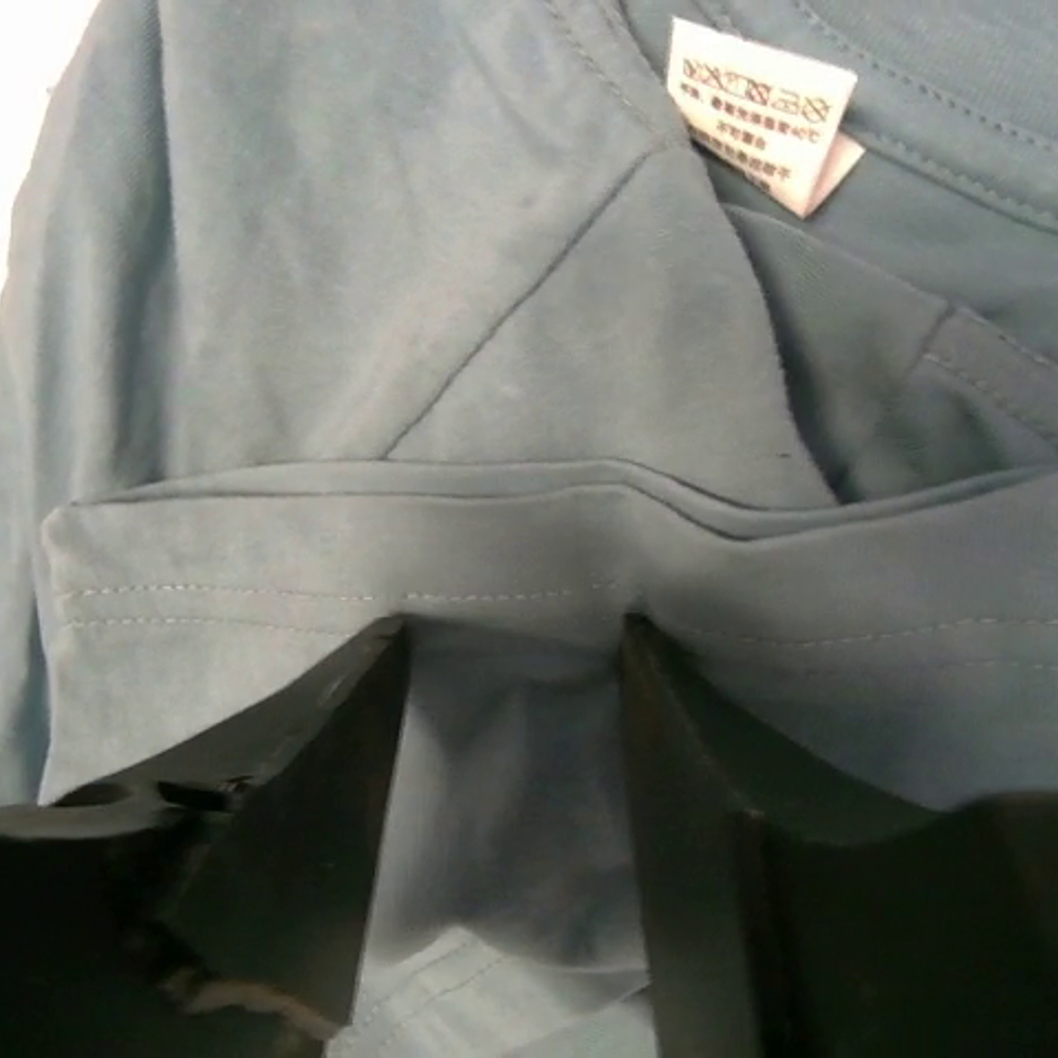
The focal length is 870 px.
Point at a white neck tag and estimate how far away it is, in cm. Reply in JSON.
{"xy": [759, 113], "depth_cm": 11.8}
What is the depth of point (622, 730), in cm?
14.6
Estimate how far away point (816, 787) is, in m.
0.08
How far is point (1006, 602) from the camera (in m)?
0.12
